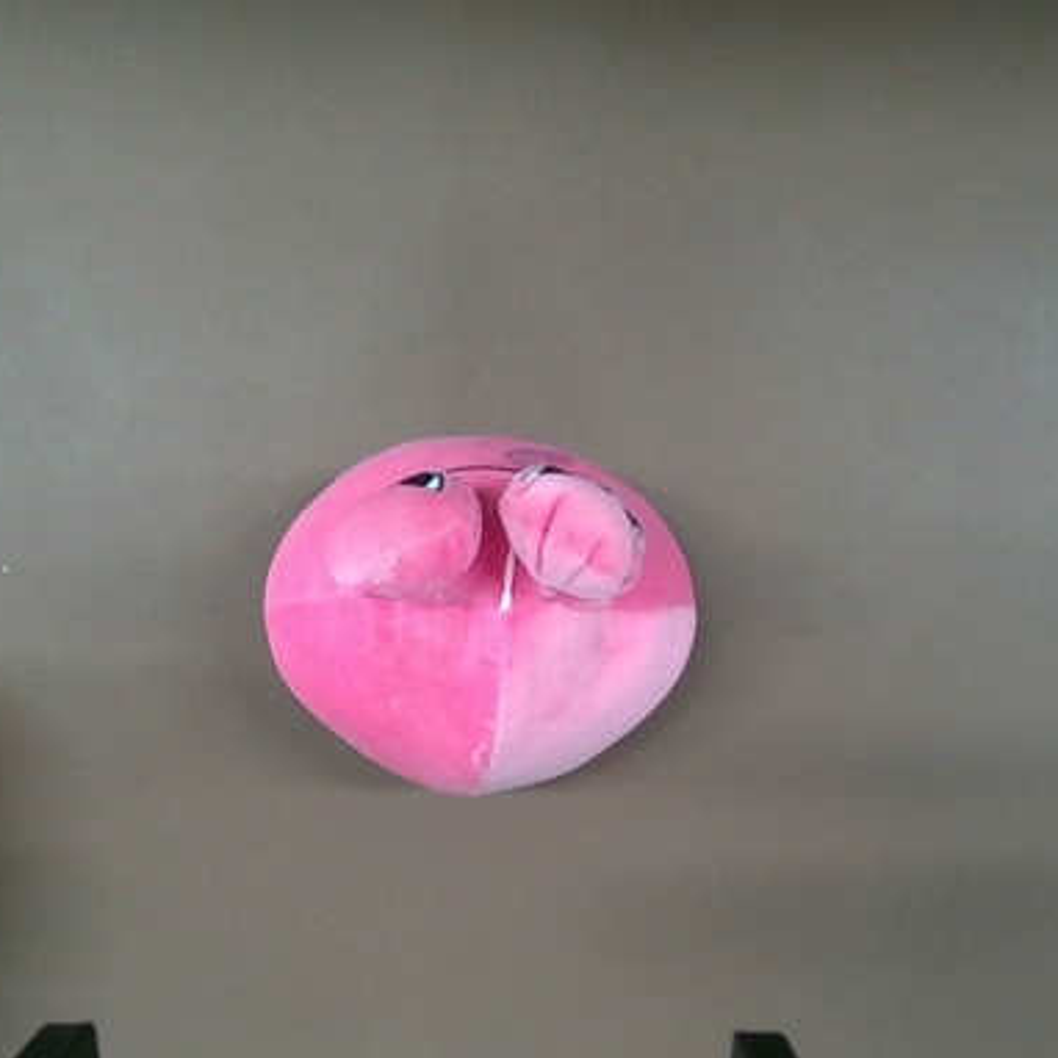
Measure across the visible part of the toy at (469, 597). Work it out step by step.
Real size: about 15.9 cm
Edge pixels: (347, 474), (613, 741)
Apparent size = sqrt((613 - 347)^2 + (741 - 474)^2) = 377 px
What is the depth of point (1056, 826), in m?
0.56
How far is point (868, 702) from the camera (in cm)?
55.0
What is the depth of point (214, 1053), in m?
0.58
